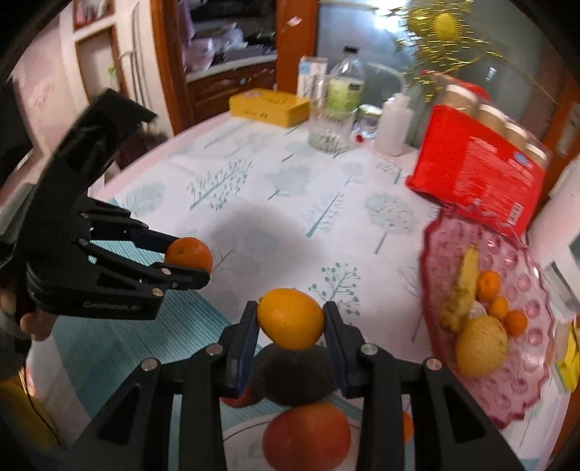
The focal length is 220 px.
The lemon at pixel x=291, y=318 closer than 19 centimetres to the lens? Yes or no? Yes
Can you tell how far the white plate at pixel x=239, y=435 is from the camera, in centimetres? Round it. Say it as you would aloud. Fourteen centimetres
Depth of the surface at x=392, y=364 from the viewer, in centimetres? Round it. Say it as you would aloud. Six centimetres
Estimate the camera's range to the surface at x=285, y=335. Measure in centimetres. Round it. Say it as you would aloud. Ten centimetres
